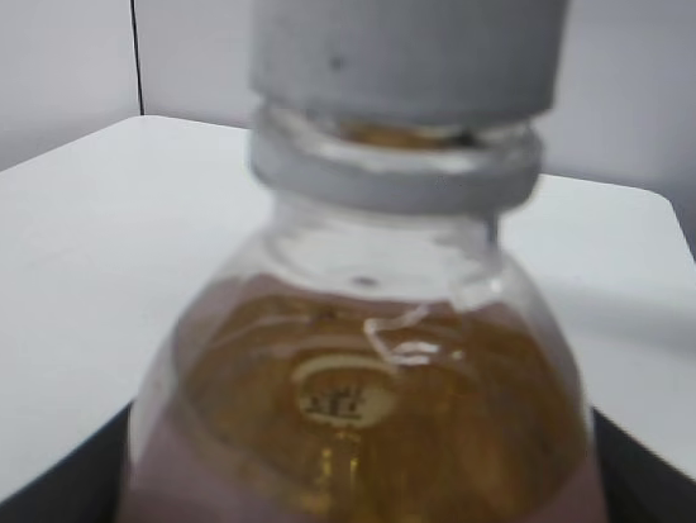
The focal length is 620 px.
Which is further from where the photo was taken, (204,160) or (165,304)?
(204,160)

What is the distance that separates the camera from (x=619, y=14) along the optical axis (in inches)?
20.09

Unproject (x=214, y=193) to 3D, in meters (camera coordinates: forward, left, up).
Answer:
(0.502, 0.108, 0.055)

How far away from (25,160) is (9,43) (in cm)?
10.5

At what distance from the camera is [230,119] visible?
653 mm

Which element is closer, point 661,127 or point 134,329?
point 134,329

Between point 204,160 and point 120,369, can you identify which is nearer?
point 120,369

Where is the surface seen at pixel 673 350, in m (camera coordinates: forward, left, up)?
(0.366, -0.187, -0.050)

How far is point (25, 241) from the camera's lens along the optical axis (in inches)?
16.53

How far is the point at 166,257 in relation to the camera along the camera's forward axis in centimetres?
41.3

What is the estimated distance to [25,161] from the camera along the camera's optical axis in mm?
527

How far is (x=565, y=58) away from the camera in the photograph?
538mm

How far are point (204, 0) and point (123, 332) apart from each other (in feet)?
1.292

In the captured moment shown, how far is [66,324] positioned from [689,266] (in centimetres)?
41.2

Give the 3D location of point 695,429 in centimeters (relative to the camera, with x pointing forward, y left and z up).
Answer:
(31.3, -16.9, -8.2)

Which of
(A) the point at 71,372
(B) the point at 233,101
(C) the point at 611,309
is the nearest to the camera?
(A) the point at 71,372

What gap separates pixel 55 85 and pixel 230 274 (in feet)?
1.076

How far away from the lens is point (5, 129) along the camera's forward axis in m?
0.552

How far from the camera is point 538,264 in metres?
0.439

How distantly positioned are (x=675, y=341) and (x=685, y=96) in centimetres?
25.6

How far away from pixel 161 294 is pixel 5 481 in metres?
0.140

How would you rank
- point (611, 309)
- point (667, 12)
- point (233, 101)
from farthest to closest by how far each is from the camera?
point (233, 101), point (667, 12), point (611, 309)

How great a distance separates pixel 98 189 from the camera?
494 millimetres
